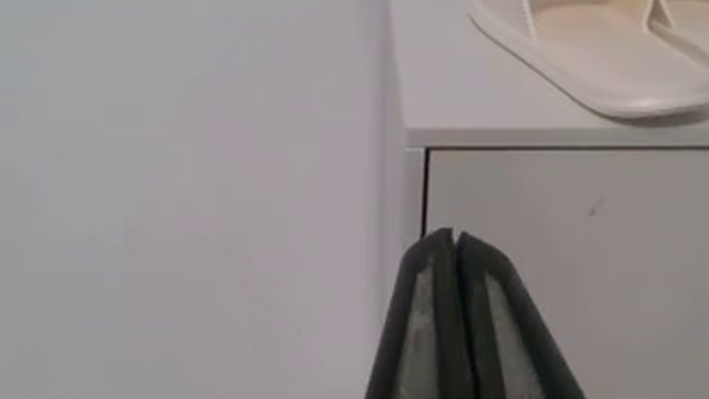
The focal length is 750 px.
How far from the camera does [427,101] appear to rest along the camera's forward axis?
399 mm

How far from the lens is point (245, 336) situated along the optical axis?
0.83 meters

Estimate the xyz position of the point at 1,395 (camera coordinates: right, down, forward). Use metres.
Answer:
(-0.418, 0.233, 0.875)

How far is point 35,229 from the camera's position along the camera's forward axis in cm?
76.7

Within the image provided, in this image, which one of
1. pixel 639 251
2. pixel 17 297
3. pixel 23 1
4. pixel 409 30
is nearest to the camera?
pixel 639 251

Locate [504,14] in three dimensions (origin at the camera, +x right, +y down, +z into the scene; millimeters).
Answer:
(94, -113, 470)

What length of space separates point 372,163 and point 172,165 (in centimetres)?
19.4

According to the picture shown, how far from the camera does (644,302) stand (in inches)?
17.14

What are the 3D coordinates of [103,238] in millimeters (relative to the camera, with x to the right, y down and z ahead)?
(-255, 41, 772)

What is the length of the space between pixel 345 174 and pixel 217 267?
0.17m

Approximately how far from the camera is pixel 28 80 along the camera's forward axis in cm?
69.7

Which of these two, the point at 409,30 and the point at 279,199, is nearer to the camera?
the point at 409,30

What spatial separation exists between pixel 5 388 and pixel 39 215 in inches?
9.90

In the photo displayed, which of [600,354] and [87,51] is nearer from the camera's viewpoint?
[600,354]

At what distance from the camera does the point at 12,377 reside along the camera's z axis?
86.1 cm

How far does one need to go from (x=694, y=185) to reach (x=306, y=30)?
1.274 feet

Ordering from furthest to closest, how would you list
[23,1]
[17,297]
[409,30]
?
[17,297]
[23,1]
[409,30]

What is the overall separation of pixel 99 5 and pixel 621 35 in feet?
1.45

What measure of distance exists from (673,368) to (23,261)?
2.094 feet

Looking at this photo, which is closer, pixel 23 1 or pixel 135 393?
pixel 23 1

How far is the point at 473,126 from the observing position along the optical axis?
14.76 inches

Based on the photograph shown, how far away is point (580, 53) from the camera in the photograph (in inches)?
16.66

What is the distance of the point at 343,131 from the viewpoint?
716 mm
